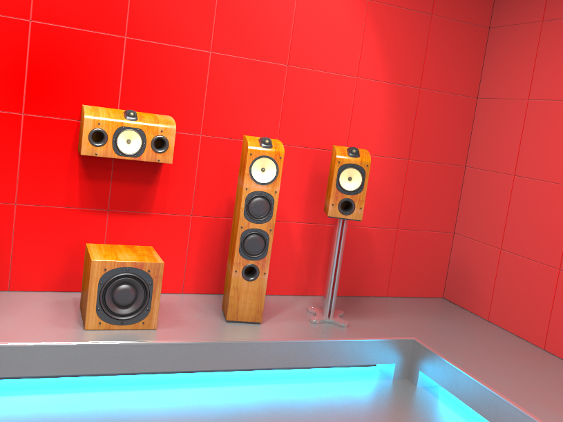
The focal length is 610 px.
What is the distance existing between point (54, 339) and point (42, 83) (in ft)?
4.57

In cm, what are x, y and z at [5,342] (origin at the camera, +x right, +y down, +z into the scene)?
(-125, 59, 279)

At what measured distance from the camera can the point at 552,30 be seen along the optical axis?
380 cm

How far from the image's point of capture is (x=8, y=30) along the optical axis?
322 cm

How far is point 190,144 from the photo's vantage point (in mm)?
3695

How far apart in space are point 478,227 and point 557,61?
1.22 meters

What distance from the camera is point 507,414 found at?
289cm

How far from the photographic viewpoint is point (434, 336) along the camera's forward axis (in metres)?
3.70

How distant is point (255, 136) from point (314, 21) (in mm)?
821

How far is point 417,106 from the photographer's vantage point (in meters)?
4.24

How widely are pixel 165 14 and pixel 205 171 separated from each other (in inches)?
37.4

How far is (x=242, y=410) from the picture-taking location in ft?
9.79

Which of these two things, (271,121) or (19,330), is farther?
(271,121)

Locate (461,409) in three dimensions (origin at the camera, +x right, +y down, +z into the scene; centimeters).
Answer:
(97, 107, 333)

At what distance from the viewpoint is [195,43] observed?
11.8ft

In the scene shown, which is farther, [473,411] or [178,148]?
[178,148]

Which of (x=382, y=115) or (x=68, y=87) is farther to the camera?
(x=382, y=115)

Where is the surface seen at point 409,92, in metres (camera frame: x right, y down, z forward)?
(0.88, -0.81, 4.19)

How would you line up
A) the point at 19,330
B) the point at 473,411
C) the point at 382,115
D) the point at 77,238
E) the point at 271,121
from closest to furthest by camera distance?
1. the point at 19,330
2. the point at 473,411
3. the point at 77,238
4. the point at 271,121
5. the point at 382,115

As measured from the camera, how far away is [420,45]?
164 inches

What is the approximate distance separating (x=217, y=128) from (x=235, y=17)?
2.20 ft

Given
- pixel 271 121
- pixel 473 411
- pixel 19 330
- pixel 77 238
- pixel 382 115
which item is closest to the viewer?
pixel 19 330

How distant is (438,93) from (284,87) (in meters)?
1.17
